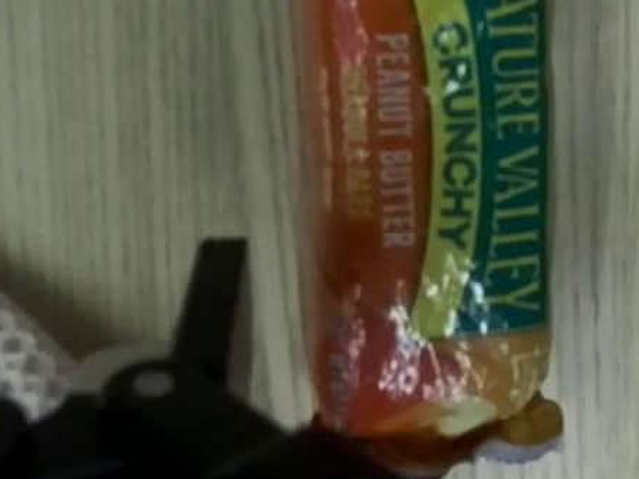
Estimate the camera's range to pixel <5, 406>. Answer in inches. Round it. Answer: About 4 inches.
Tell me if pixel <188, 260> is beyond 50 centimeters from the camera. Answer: No.
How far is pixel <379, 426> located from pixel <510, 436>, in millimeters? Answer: The distance is about 25 millimeters.
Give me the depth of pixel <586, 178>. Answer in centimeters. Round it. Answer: It's 20 centimeters away.
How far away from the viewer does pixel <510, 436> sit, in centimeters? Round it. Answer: Estimated at 19 centimeters.
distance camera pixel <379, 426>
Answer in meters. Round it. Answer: About 0.18 meters from the camera.
